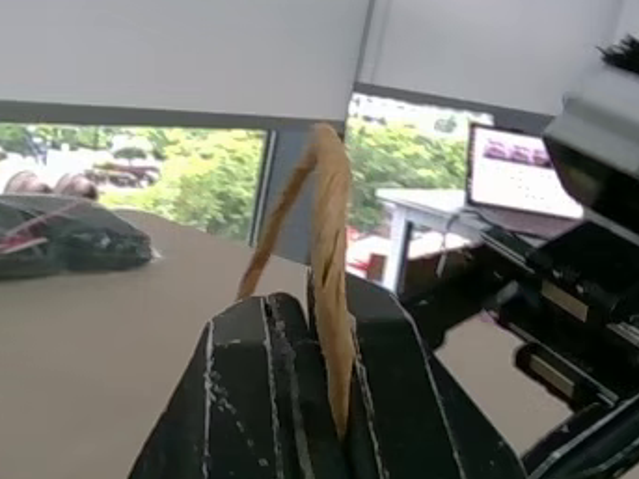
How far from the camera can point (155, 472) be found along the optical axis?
61mm

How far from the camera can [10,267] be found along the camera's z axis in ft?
1.93

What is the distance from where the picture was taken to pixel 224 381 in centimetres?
6.7

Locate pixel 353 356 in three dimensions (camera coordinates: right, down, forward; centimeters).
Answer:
(0.3, 1.1, 7.0)

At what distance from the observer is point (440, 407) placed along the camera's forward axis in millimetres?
66

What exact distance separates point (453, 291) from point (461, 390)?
19.6 cm

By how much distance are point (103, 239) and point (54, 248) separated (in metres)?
0.05

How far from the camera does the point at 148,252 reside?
707 millimetres

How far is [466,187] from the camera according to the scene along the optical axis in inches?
65.28

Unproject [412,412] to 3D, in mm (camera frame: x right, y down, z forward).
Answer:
(8, 15, 65)

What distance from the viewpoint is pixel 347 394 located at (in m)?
0.07

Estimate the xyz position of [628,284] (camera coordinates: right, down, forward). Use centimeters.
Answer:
(8.9, 1.3, 22.4)

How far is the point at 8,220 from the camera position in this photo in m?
0.61

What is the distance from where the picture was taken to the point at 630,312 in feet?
0.73

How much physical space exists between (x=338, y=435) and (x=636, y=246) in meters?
0.19

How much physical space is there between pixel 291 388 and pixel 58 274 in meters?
0.62
